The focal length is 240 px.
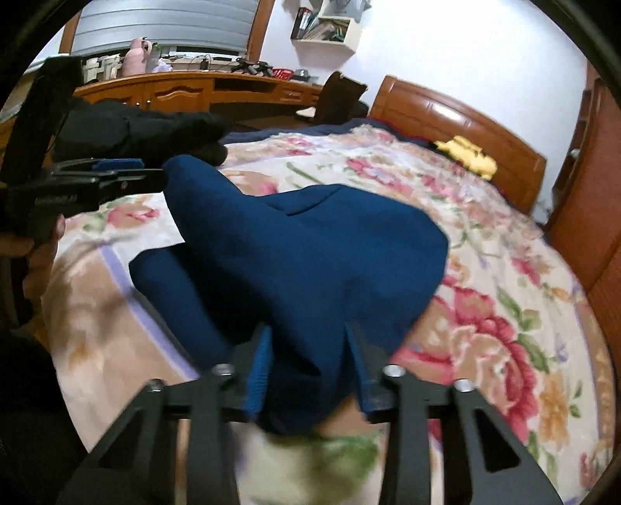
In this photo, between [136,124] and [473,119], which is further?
[473,119]

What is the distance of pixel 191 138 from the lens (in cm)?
37.9

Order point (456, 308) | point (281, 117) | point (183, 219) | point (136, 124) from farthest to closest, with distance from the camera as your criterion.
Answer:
point (281, 117), point (136, 124), point (456, 308), point (183, 219)

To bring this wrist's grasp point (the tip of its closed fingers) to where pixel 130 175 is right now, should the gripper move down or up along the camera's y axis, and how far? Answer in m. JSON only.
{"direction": "up", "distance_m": 0.103}

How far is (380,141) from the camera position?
1226mm

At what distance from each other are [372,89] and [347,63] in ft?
1.170

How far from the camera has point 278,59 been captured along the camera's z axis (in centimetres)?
150.2

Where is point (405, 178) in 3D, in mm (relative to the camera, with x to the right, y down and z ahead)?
(316, -279, 693)

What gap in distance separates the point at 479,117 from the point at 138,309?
2.036 m

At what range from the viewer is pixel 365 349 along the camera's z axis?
91 millimetres

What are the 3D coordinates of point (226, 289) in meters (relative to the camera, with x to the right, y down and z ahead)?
(-0.048, 0.015, 0.135)

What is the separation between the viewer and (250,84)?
1.158 m

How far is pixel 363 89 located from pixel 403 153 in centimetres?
57.2

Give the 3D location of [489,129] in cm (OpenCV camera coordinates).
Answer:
(131.1, -97.4, 114.1)

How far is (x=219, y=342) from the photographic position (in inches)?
5.59

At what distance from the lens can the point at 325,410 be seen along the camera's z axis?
0.116m

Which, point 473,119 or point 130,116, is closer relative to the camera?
point 130,116

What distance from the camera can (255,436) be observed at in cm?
12.3

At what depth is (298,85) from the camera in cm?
138.5

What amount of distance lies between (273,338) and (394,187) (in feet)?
1.873

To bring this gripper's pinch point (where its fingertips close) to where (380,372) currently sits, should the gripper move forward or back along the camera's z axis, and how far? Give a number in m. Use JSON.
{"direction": "back", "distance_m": 0.053}

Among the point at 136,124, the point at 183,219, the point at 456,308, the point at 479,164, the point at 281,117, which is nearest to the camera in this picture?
the point at 183,219

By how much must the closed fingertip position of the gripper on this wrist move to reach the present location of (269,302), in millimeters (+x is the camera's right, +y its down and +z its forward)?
(-20, -18, -12)

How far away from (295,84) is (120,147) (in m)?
1.561

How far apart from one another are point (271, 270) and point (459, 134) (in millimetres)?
1848

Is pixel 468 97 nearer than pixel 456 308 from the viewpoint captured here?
No

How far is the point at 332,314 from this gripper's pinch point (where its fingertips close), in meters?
0.016
